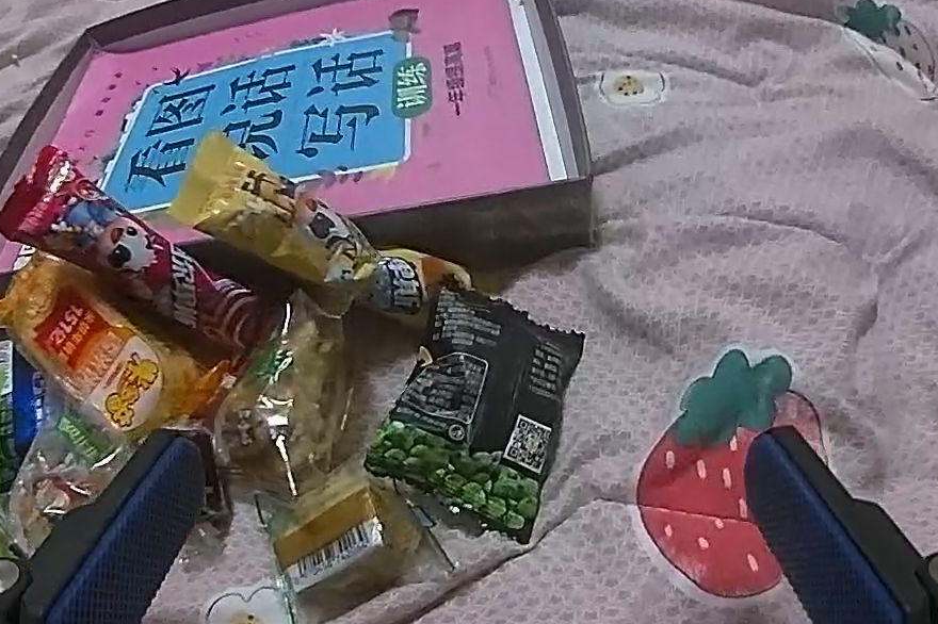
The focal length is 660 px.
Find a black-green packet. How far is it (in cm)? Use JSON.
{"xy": [471, 429], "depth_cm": 17.4}
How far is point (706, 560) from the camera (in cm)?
14.5
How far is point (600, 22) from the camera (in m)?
0.332
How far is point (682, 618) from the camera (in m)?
0.136
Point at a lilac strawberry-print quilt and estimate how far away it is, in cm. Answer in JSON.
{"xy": [921, 198], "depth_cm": 21.2}
